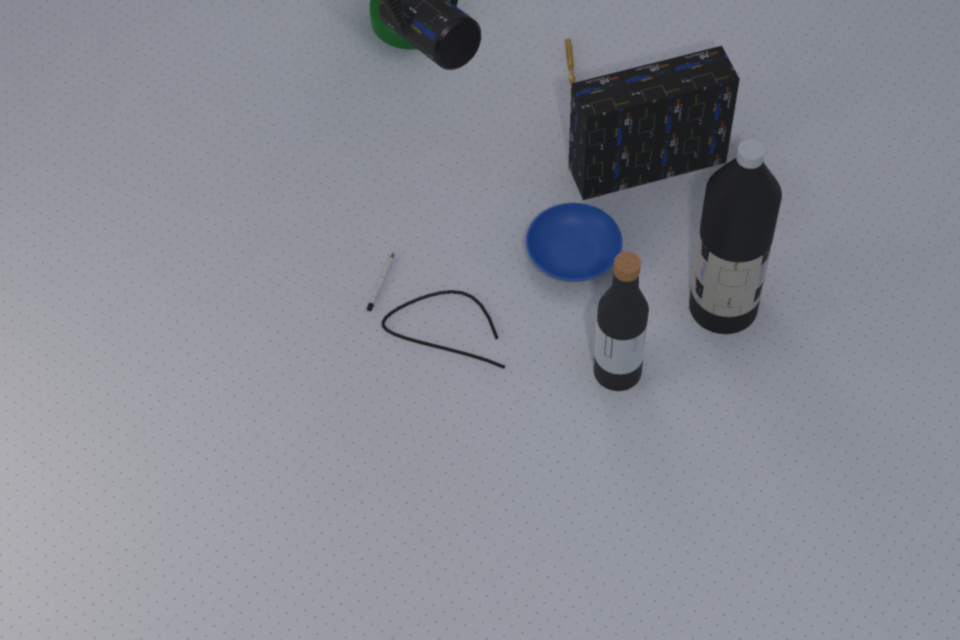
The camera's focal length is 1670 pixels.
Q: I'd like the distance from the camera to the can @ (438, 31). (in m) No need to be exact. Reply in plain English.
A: Looks like 1.9 m.
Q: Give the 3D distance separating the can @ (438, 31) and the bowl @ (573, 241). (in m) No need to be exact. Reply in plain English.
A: About 0.4 m apart.
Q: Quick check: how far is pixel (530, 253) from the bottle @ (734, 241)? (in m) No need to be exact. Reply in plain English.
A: It's about 0.3 m.
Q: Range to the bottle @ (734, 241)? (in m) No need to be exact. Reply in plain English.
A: 1.9 m from the camera.
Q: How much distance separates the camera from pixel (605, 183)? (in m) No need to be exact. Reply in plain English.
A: Roughly 2.2 m from the viewpoint.
